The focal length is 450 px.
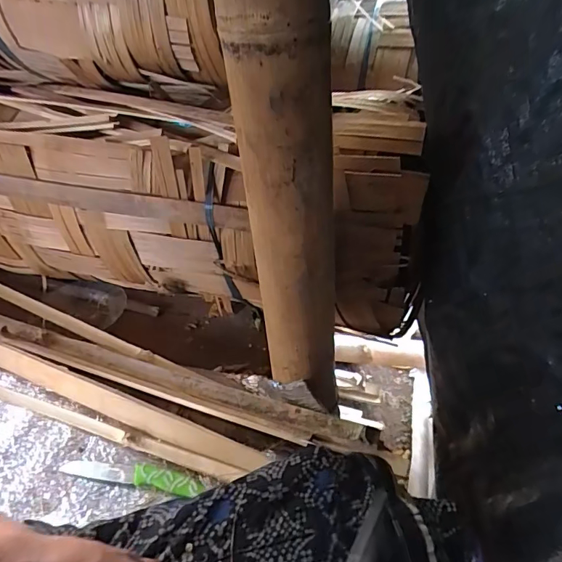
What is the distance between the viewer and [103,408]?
55.1 centimetres

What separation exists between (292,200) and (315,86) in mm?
89

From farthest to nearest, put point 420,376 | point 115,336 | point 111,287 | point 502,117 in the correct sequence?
point 420,376
point 111,287
point 115,336
point 502,117

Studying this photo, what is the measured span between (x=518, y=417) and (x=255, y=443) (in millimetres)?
274

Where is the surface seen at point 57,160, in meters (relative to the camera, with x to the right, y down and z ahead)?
(-0.268, -0.144, 0.547)

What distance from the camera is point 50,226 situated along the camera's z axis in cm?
61.3

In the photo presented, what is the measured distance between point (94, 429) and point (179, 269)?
0.223 meters

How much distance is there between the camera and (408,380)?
134.3 centimetres

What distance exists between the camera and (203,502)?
341 mm

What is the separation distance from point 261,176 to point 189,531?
0.910 ft

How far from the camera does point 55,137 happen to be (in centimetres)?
54.5

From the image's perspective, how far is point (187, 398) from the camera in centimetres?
55.0

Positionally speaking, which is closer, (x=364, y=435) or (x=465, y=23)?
(x=465, y=23)

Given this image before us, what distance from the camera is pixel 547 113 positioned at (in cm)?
33.9

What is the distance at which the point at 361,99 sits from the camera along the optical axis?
20.78 inches

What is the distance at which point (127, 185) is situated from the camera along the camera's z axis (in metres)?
0.544

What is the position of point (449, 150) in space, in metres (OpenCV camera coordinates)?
(0.166, -0.128, 0.438)

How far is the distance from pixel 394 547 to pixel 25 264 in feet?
2.174

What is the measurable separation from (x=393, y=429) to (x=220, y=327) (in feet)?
2.353

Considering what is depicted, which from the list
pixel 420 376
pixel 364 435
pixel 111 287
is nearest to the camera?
pixel 364 435

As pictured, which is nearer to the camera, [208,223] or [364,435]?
[364,435]

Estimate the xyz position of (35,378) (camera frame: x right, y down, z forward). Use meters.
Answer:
(-0.321, 0.128, 0.592)

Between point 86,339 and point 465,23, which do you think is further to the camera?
point 86,339
